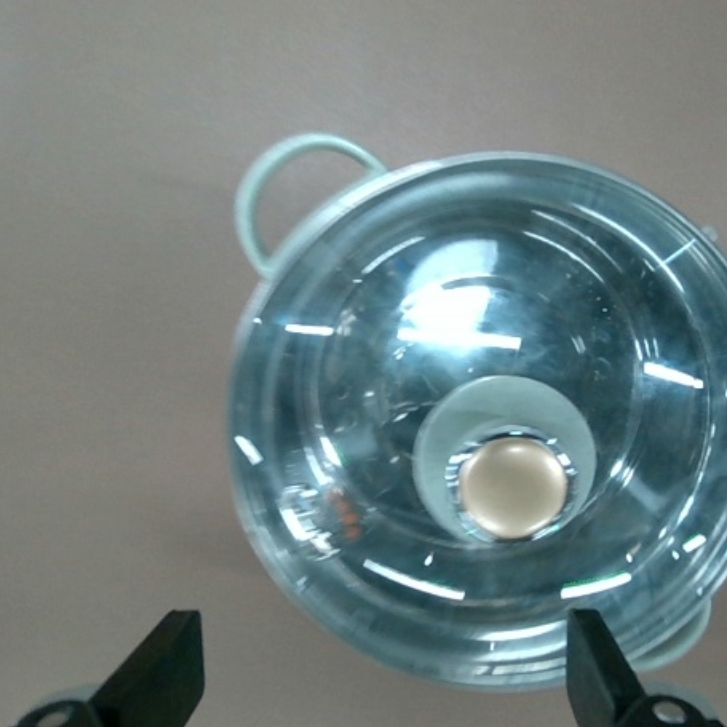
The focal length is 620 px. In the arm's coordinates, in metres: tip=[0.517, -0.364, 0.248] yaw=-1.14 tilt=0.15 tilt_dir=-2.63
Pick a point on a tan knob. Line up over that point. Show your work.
Tan knob: at (513, 484)
Where the gripper would land: (401, 422)
Gap right in the picture ≈ 0.043 m
Gap up in the picture ≈ 0.014 m (measured parallel to the ground, though from here the point appears below the landing spot)
Picture right, in the arm's axes = (cos(yaw), sin(yaw)) = (cos(-1.14), sin(-1.14)) = (0.418, -0.909)
Picture up, in the arm's axes = (-sin(yaw), cos(yaw)) = (0.909, 0.418)
Move = gap right × picture right + gap up × picture up = 0.043 × (0.418, -0.909) + 0.014 × (0.909, 0.418) = (0.031, -0.033) m
Target = tip + move = (0.517, -0.364) + (0.031, -0.033) = (0.548, -0.397) m
Distance to move = √(0.031² + (-0.033)²) = 0.045 m
Lined up before moving (within 0.02 m)? 0.045 ≥ 0.02, so no
